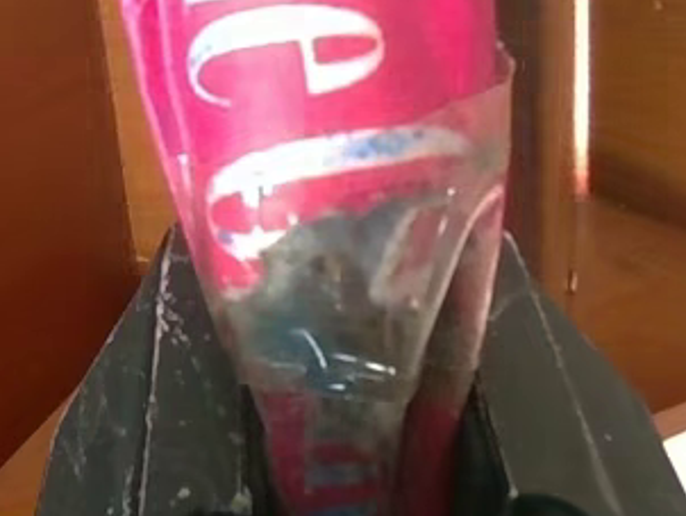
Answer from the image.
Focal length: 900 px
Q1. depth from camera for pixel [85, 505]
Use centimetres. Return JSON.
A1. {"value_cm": 6.1}

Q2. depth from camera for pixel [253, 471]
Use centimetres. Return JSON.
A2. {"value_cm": 6.3}

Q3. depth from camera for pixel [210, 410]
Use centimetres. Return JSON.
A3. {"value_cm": 6.4}

